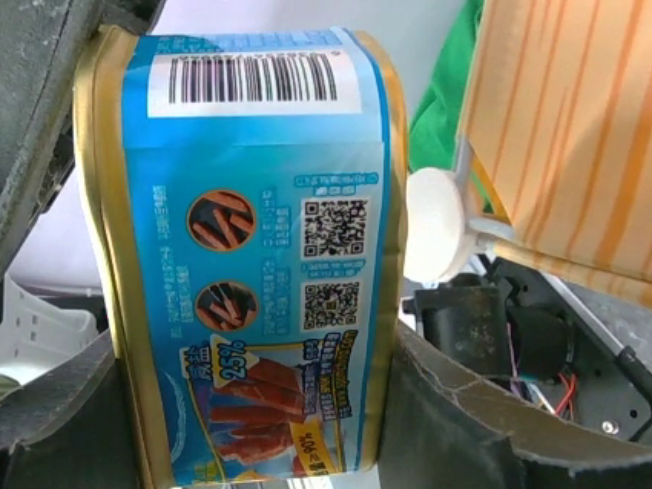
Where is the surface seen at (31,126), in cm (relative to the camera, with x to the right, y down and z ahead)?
(-5.4, -2.2, 10.5)

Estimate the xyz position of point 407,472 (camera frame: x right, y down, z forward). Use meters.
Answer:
(0.014, 0.040, 0.104)

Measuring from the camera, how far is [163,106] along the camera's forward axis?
0.091 meters

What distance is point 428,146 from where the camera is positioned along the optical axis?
25.20 inches

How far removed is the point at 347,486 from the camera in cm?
80.4

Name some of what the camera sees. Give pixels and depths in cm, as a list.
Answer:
- white corner knob (441, 224): 18.2 cm
- rectangular gold tin (246, 242): 9.9 cm

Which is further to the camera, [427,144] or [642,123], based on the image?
[427,144]

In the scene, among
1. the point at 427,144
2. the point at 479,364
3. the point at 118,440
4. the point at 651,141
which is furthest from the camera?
the point at 427,144

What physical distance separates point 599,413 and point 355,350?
434 millimetres

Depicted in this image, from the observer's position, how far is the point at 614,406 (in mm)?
469

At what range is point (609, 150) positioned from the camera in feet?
0.461

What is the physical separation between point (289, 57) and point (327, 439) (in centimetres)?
7.5

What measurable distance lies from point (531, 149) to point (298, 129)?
8.5 centimetres

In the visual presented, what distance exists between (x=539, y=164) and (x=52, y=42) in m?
0.116

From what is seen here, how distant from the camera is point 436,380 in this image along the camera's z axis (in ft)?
0.323

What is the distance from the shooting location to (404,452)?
0.345 feet

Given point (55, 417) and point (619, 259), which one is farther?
point (619, 259)

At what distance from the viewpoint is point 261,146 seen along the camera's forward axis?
0.094 m
